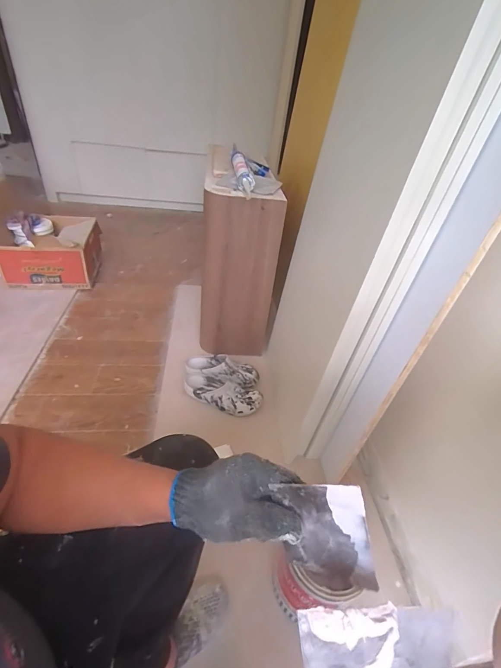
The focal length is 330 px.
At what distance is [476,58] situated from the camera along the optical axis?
0.436m

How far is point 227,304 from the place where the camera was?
1231 mm

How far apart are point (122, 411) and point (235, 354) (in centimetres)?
46.5

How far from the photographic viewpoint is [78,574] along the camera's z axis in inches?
15.63

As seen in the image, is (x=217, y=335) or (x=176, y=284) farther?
(x=176, y=284)

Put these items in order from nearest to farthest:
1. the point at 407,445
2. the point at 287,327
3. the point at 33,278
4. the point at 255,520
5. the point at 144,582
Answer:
the point at 255,520, the point at 144,582, the point at 407,445, the point at 287,327, the point at 33,278

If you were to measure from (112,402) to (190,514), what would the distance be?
3.000 ft

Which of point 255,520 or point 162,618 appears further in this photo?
point 162,618

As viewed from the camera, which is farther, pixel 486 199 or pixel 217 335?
pixel 217 335

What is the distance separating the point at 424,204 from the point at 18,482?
693mm

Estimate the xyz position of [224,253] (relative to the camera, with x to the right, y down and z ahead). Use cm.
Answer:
(-8.6, -26.3, 109.5)

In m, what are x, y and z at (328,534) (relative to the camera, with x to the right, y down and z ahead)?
(0.076, 0.193, 0.321)

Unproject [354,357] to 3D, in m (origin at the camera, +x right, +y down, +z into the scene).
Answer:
(0.244, 0.055, 0.780)

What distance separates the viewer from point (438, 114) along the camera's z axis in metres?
0.464

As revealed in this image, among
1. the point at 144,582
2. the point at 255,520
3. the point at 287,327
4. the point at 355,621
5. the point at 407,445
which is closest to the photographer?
the point at 355,621

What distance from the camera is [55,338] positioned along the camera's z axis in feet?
4.493

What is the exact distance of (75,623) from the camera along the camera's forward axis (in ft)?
1.223

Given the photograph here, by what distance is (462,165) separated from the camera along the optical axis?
0.527 metres

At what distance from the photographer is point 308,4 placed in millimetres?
1413

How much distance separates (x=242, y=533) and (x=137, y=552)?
199mm

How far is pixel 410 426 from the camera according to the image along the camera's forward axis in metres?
0.887

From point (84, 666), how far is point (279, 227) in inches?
39.79

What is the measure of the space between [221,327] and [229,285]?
17.6cm
